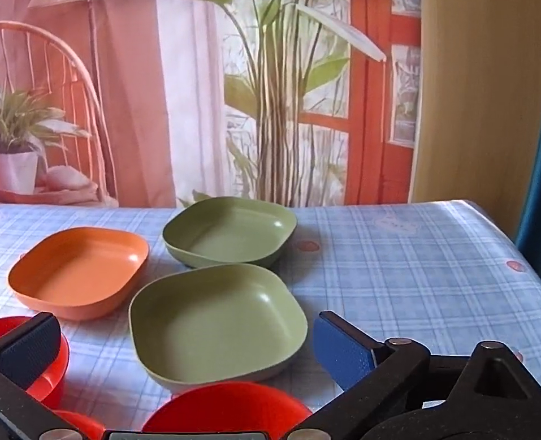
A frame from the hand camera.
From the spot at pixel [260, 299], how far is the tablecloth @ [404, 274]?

Approximately 170 mm.

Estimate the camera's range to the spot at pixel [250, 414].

Approximately 273 mm.

